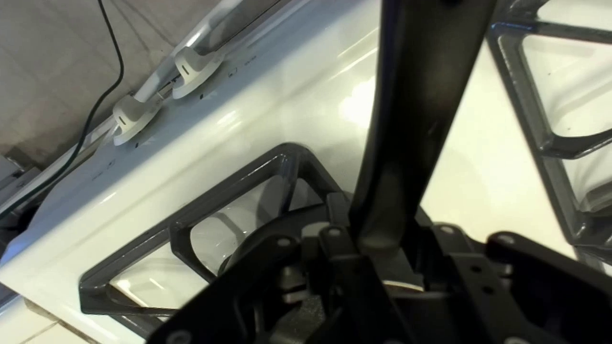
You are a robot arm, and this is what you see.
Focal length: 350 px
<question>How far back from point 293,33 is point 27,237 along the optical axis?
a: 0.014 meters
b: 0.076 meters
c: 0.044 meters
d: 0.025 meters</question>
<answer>b</answer>
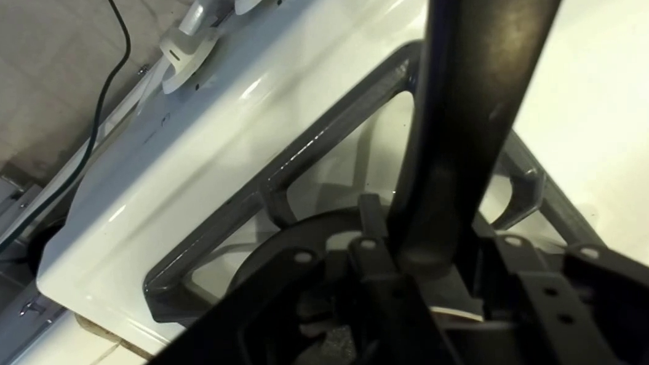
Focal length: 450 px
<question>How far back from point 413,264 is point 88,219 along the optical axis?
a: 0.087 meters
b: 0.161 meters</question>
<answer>b</answer>
